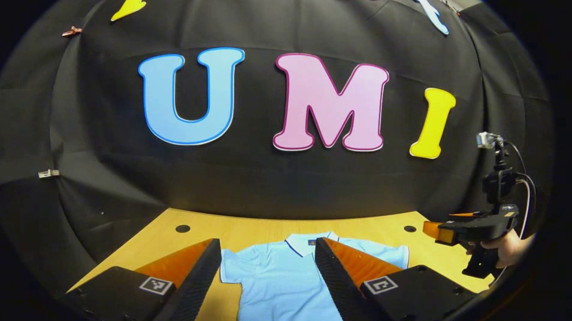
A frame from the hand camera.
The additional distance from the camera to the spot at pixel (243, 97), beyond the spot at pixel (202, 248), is 364 millimeters.
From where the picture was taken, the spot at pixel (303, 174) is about 595 millimeters away.
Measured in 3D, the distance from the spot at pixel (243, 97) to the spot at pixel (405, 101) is 523 millimeters.
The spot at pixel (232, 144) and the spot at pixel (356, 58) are 476 millimeters apart.
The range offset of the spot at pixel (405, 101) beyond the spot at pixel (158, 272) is 462 millimeters.
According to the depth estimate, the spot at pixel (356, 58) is 480 millimeters from the camera.
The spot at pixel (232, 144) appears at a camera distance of 531 millimeters.
